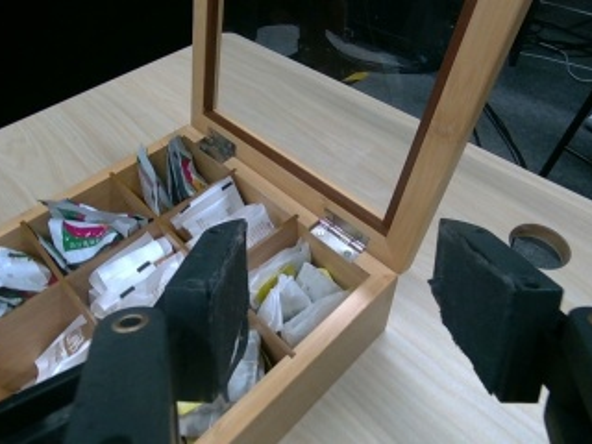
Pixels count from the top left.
<question>Given the spot at (291, 171) and the spot at (481, 363), return the one farther from the camera.</question>
<answer>spot at (291, 171)</answer>
<question>Check whether the distance from the camera to the spot at (206, 289) exceeds 29 millimeters.</question>
<answer>Yes.</answer>
<question>What is the distance between the camera and the spot at (287, 354)? (Unit: millimeters)</question>
<answer>217</answer>
